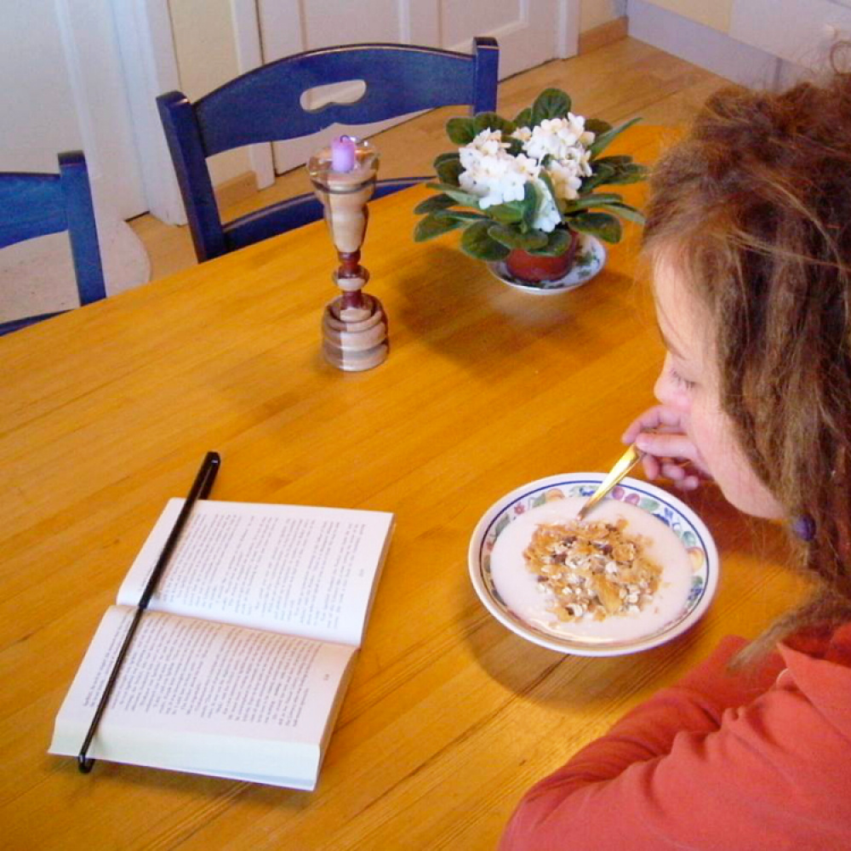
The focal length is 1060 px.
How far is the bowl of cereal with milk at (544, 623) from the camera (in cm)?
97.4
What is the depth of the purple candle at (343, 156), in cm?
109.3
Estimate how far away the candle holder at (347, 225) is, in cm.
115.4
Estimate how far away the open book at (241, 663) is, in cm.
89.5
